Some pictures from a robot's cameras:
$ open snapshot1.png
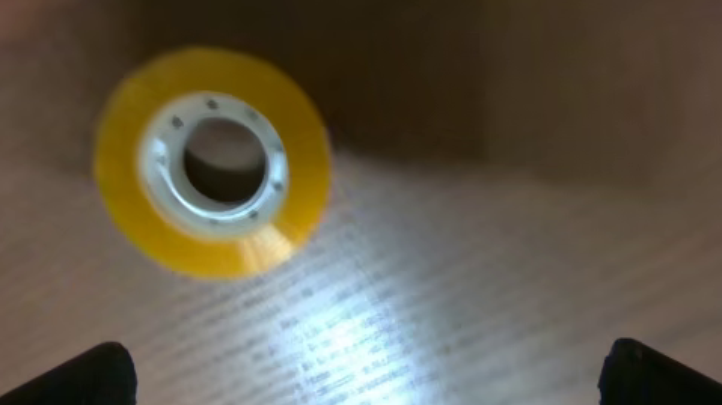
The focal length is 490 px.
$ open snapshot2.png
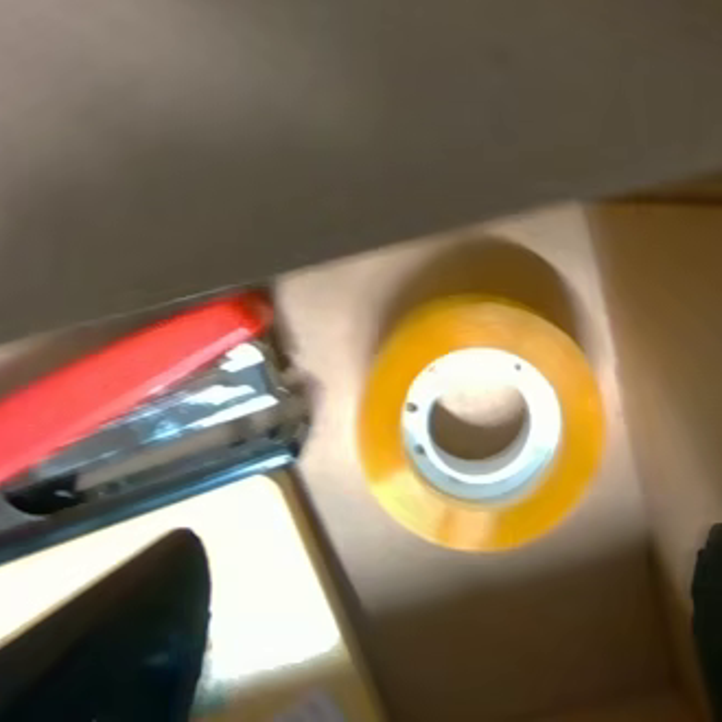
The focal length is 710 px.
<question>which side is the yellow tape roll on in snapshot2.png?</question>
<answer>right</answer>
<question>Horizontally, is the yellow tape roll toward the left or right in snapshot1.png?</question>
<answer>left</answer>
